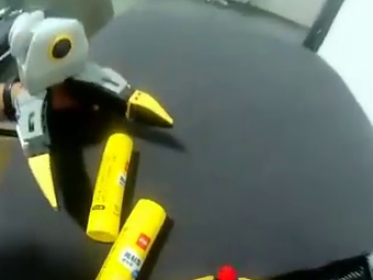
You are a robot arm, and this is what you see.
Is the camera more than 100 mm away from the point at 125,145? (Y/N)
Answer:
Y
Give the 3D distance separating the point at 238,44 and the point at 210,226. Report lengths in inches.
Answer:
about 19.7 in
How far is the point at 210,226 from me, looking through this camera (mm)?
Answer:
about 215 mm
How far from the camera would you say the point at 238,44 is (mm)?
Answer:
about 569 mm
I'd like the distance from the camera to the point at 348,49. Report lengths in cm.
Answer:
about 57.3 cm
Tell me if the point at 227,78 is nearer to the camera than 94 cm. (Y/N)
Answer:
Y
